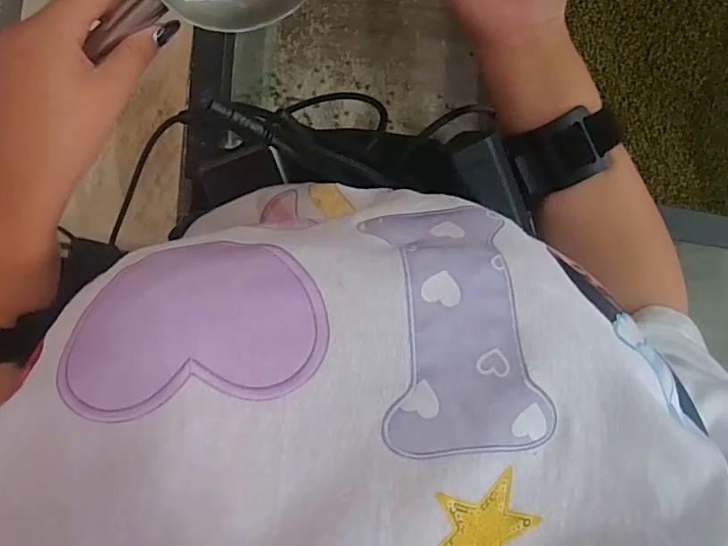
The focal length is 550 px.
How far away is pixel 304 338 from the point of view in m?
0.16

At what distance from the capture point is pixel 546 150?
10.96 inches

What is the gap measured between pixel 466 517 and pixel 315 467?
44mm

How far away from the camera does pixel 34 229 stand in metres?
0.22

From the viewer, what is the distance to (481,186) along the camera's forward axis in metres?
0.28

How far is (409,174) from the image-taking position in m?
0.30

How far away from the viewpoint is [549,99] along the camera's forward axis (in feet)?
0.90

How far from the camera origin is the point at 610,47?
514mm

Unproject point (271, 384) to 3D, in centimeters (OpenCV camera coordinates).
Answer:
(-2.5, 3.1, 15.0)

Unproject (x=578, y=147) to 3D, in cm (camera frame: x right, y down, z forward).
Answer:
(11.5, -6.3, 27.2)

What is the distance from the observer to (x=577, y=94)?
27.4 cm

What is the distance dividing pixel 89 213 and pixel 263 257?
0.52 m

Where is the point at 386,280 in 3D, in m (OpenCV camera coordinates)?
(0.007, 0.002, 0.167)

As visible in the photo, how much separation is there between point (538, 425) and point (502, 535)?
1.28 inches

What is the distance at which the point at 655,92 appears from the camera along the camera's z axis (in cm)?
52.9

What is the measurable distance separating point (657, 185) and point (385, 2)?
0.37 meters
